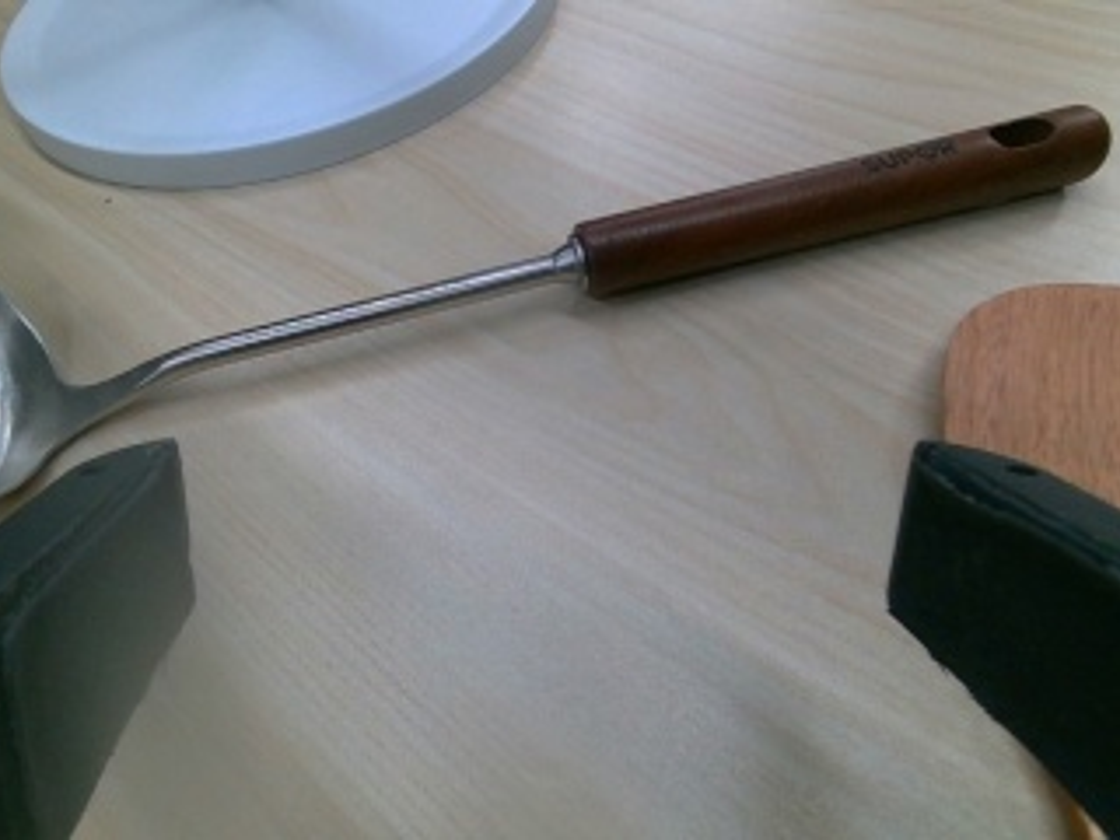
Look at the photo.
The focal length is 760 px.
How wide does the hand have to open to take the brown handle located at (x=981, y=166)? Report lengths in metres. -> approx. 0.017 metres
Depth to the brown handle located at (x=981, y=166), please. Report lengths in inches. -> approx. 6.8 inches
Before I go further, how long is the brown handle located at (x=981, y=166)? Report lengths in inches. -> approx. 4.8 inches
